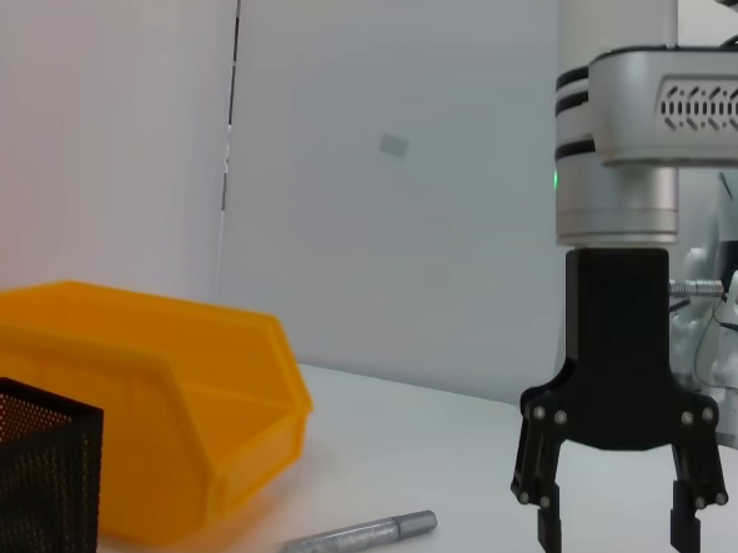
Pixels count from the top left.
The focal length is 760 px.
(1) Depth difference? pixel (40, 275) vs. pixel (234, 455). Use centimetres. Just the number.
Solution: 20.1
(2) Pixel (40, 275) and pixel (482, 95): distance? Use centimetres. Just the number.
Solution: 47.2
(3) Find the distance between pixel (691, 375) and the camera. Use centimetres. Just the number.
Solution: 224.6
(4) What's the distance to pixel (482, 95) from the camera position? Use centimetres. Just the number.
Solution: 81.1
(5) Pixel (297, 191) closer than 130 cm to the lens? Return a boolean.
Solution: True
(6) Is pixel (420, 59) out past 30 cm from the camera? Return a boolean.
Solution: True
